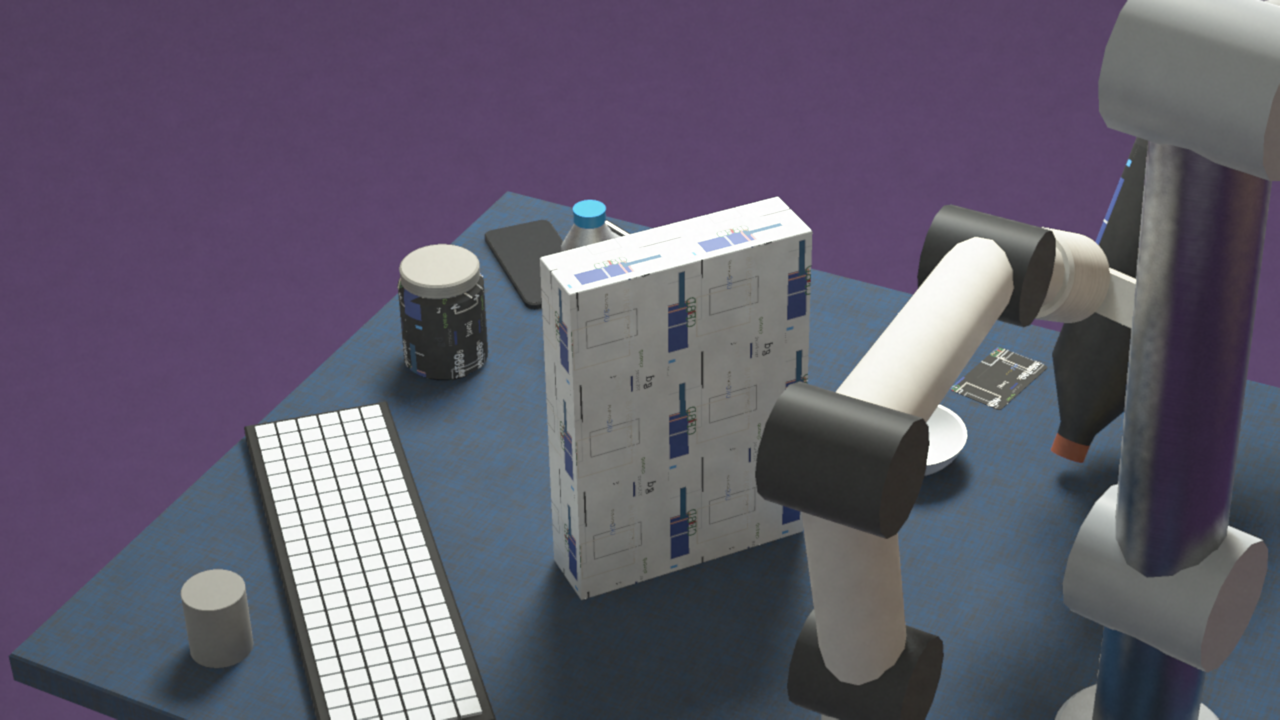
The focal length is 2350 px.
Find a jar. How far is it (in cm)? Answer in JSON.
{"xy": [442, 312], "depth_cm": 212.3}
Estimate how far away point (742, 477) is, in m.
1.920
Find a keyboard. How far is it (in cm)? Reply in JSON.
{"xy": [363, 571], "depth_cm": 192.9}
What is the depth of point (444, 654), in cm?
184.0
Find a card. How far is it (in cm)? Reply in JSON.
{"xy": [999, 378], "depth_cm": 216.1}
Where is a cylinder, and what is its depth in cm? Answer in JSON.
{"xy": [217, 618], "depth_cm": 182.7}
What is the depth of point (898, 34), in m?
4.538
